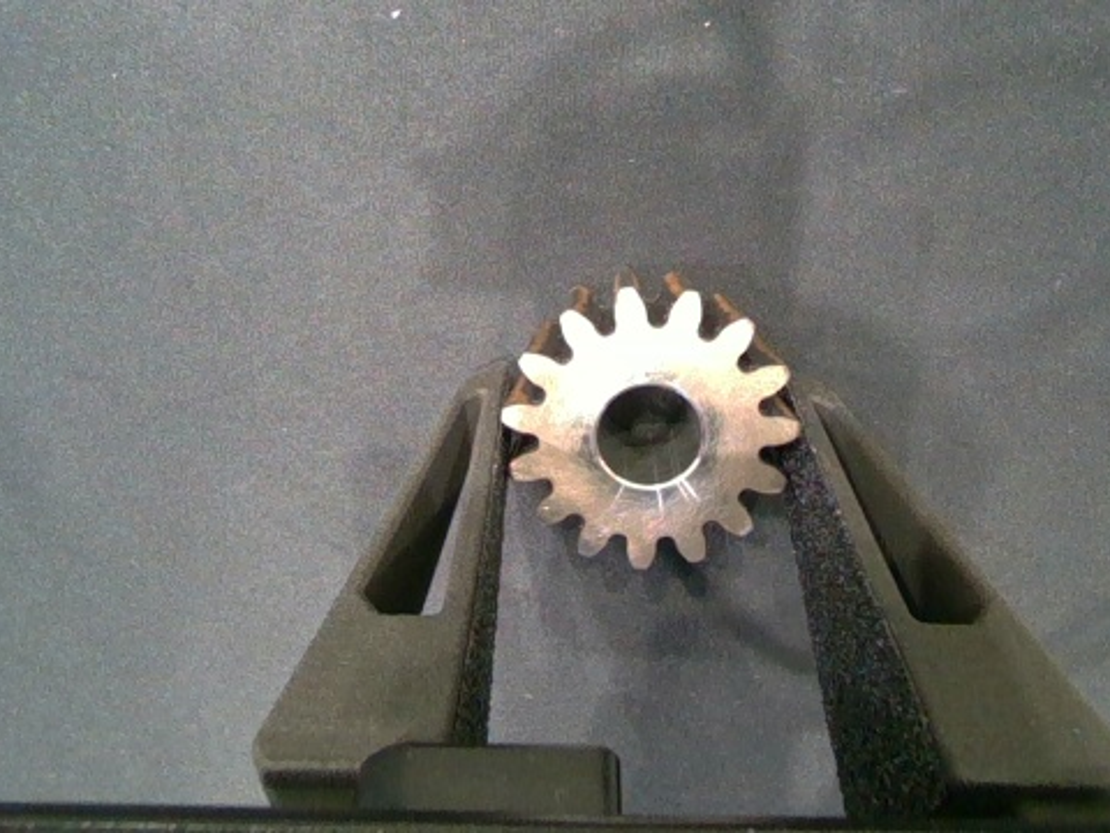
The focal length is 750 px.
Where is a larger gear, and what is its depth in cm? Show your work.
Pixel: (653, 429)
Endpoints: (563, 520), (750, 321)
Size in the image = √((750 − 563)² + (520 − 321)²) = 273 px
Real size ≈ 4.1 cm
Distance from the camera = focal length × real size ÷ size in the image = 750 × 4.1 ÷ 273 = 11.3 cm
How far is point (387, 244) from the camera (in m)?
0.128
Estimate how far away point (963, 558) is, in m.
0.084
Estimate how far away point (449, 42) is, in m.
0.119
